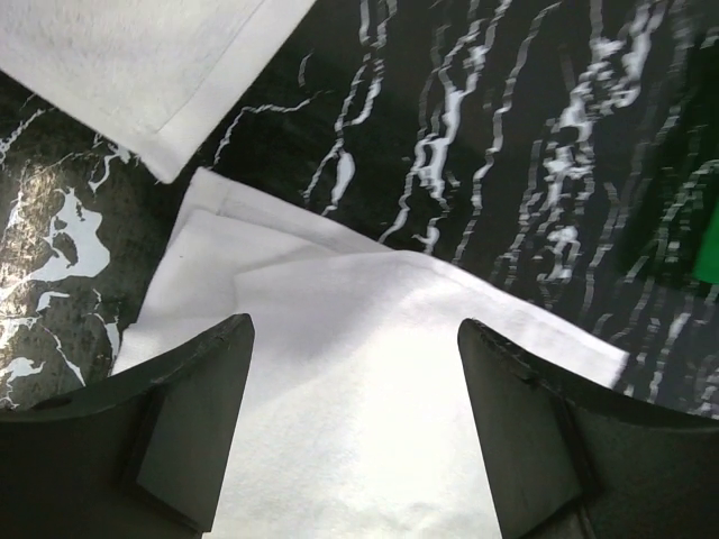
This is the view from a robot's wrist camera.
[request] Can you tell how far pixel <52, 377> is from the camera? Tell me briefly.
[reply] Pixel <52, 377> is at a depth of 0.200 m.
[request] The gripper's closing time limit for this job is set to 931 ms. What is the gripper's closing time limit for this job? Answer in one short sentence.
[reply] The closing time limit is 931 ms.
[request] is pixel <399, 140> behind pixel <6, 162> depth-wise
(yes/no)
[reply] Yes
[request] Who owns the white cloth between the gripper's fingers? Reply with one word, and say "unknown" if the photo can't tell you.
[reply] Unknown
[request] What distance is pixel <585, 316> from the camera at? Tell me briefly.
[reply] The range from the camera to pixel <585, 316> is 0.349 m.
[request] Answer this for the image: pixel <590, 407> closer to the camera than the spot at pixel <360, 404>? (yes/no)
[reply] Yes
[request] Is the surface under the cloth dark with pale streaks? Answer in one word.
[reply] Yes
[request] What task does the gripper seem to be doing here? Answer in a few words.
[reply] Handling or folding white cloth
